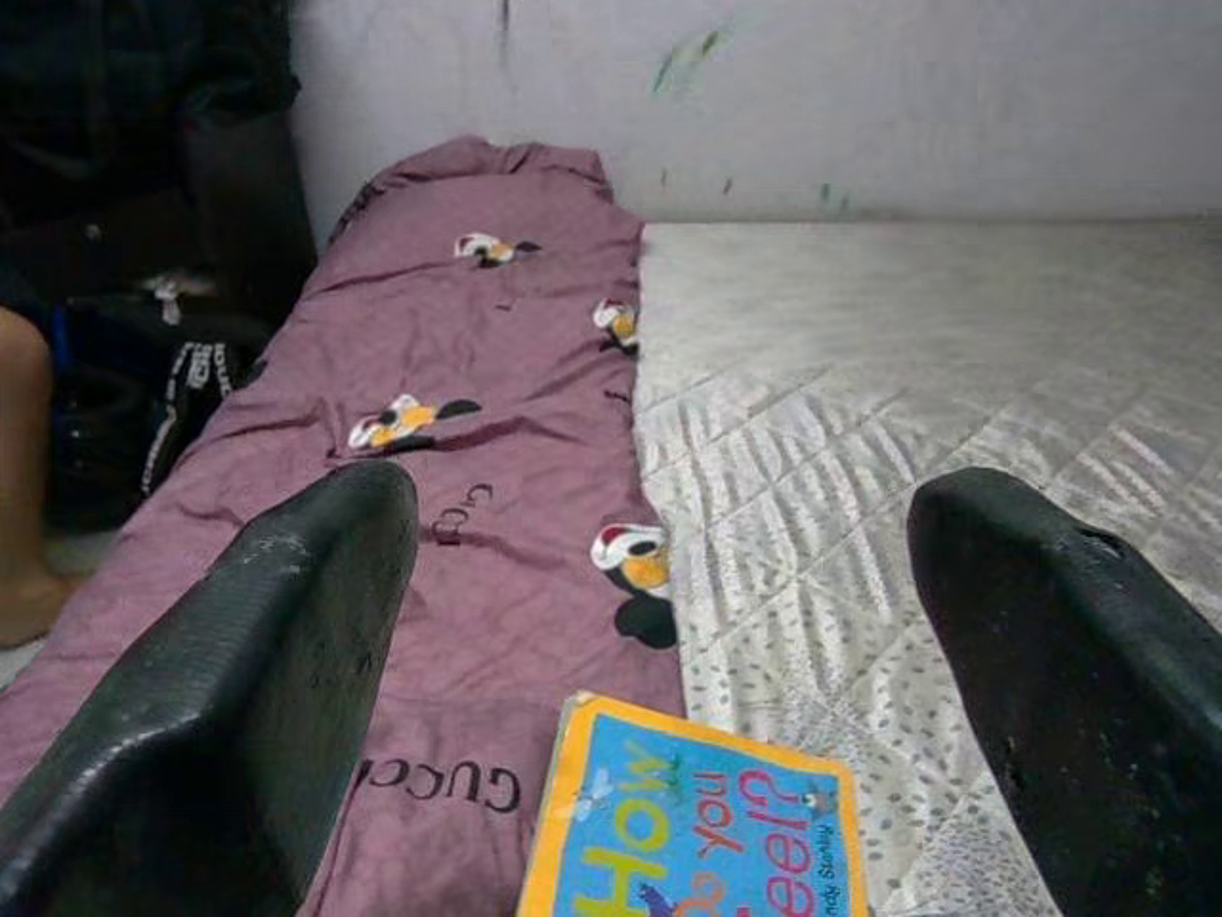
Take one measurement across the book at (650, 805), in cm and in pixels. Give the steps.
True size ≈ 19.2 cm
Endpoints: (541, 805), (854, 805)
Size in pixels = 854 − 541 = 313 px
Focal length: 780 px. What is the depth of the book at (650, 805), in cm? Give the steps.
Depth = focal length × true size / size in pixels = 780 × 19.2 / 313 = 47.8 cm
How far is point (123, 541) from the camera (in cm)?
67.7
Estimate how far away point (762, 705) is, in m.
0.539
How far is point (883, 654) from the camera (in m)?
0.576
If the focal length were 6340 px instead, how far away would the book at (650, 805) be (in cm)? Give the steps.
Depth = focal length × true size / size in pixels = 6340 × 19.2 / 313 = 388.9 cm
